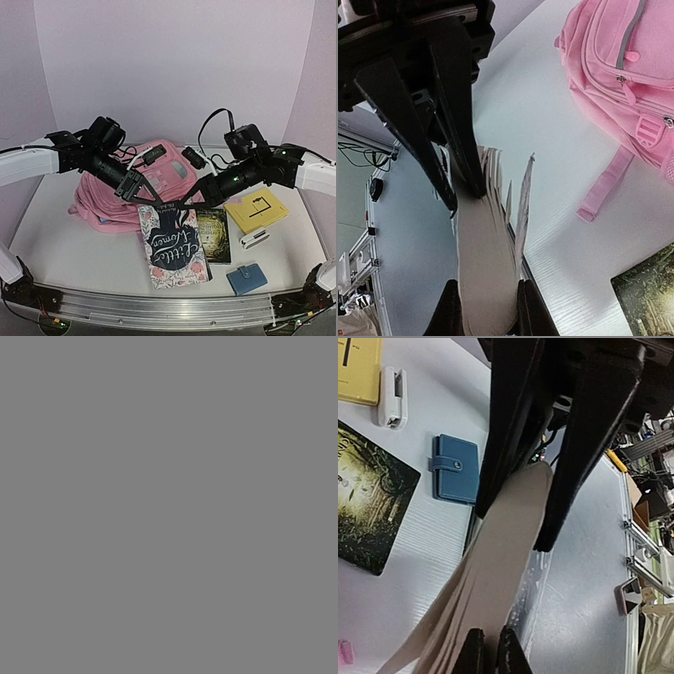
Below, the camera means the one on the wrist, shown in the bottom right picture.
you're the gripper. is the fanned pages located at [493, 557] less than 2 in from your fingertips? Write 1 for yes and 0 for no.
1

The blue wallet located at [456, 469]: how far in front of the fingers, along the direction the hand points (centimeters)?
32.9 cm.

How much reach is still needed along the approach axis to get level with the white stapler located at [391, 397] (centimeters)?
33.3 cm.

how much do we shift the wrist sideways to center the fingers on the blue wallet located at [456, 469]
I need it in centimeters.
Left: 5.9 cm.

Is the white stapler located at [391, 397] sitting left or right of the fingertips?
Left.

